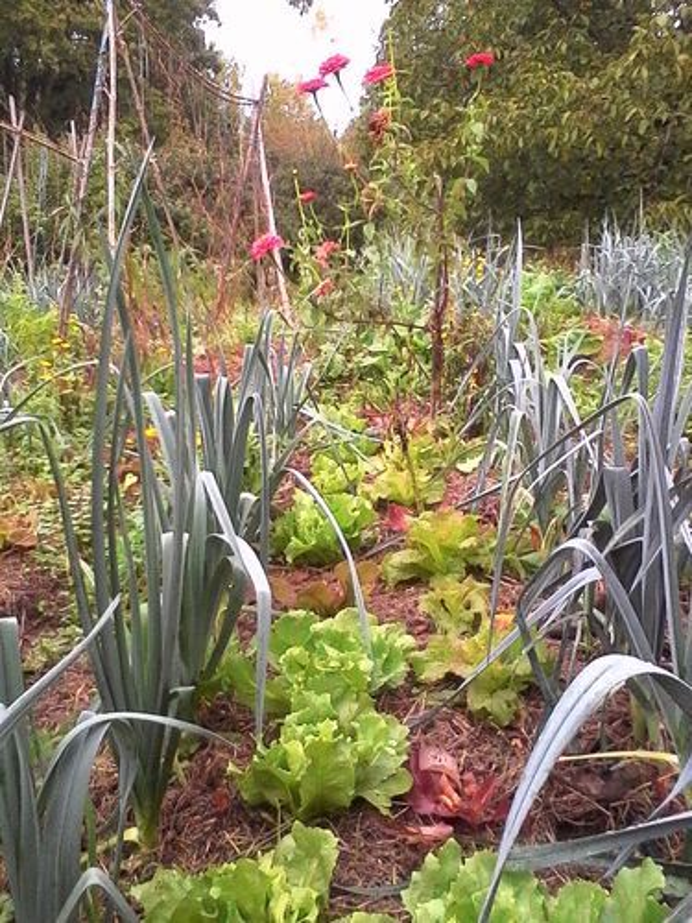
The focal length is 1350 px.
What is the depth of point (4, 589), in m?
2.194
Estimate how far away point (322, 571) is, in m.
2.269
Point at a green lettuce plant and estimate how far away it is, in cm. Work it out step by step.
Location: (316, 659)
Edges: (205, 685), (414, 645)
Size in pixels = sqrt((414 - 205)^2 + (685 - 645)^2) = 213 px
True size: about 28.0 cm
Depth = focal length * true size / size in pixels = 1350 * 28.0 / 213 = 177.5 cm
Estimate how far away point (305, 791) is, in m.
1.597
